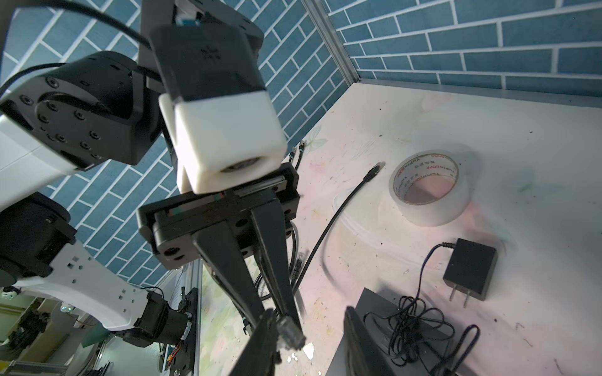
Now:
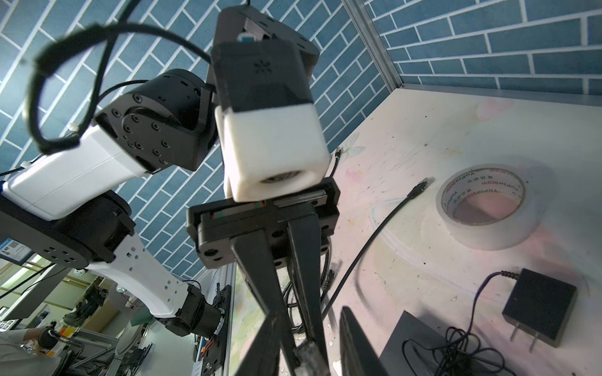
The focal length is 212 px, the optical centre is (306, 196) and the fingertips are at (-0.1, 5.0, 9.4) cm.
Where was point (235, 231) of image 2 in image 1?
[196, 225]
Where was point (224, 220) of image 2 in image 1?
[182, 216]
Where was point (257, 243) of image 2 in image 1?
[221, 235]
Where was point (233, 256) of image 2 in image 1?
[196, 251]
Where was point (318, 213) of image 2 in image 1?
[280, 198]
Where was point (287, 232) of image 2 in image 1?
[250, 220]
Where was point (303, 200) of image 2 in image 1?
[263, 187]
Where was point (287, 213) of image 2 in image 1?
[249, 201]
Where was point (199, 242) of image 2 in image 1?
[157, 242]
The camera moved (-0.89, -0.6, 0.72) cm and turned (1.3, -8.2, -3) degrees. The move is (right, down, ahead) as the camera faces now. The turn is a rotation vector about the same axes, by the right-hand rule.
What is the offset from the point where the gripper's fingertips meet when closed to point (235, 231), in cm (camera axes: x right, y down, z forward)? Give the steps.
In image 1: (196, 225)
Lens distortion: small, but non-square pixels can throw off triangulation
Estimated depth ~ 11.2 cm
Right of the camera ~ -3.7 cm
Down from the camera ~ 1.7 cm
From the fingertips = (right, down, depth) - fingertips = (-3.7, 1.7, 11.2) - (-0.1, 5.0, 9.4) = (-3.6, -3.3, 1.8) cm
Is that point where the fingertips would close? no
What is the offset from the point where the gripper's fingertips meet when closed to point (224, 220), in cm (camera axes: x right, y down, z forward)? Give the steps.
In image 1: (182, 216)
Lens distortion: small
Corrected for the turn = (182, 216) rotated by (-1.3, 8.2, 3) degrees = (219, 214)
Disparity in y = 214 - 220 = -6 px, too small to triangulate
Estimated depth ~ 11.5 cm
Right of the camera = (x - centre x) * depth / focal length = (224 - 306) * 11.5 / 212 = -4.4 cm
Down from the camera = (y - centre y) * depth / focal length = (220 - 196) * 11.5 / 212 = 1.3 cm
From the fingertips = (right, down, depth) - fingertips = (-4.4, 1.3, 11.5) - (-0.1, 5.0, 9.4) = (-4.3, -3.7, 2.1) cm
Is that point where the fingertips would close? no
